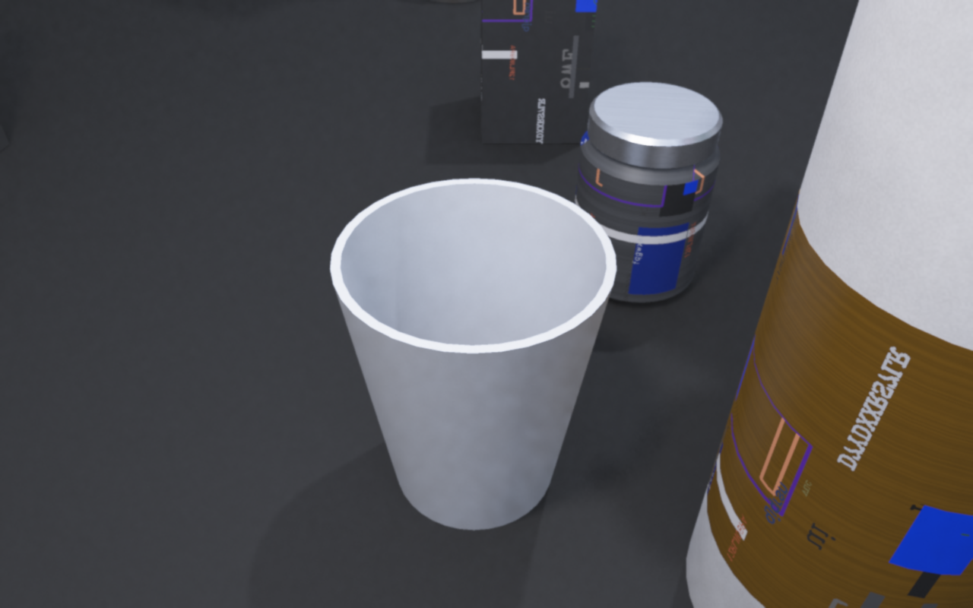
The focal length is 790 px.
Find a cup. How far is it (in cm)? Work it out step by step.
Pixel: (473, 291)
Opposite edges: (445, 181), (546, 488)
Apparent size = sqrt((546 - 445)^2 + (488 - 181)^2) = 323 px
Physical size: about 12.2 cm
Distance = focal length * physical size / apparent size = 790 * 12.2 / 323 = 29.8 cm
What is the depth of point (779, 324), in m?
0.197
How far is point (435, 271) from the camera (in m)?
0.303
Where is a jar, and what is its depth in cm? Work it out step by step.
Pixel: (650, 183)
Opposite edges: (617, 300), (665, 83)
Apparent size = sqrt((665 - 617)^2 + (300 - 83)^2) = 222 px
Physical size: about 10.6 cm
Distance = focal length * physical size / apparent size = 790 * 10.6 / 222 = 37.7 cm
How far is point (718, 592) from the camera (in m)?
0.255
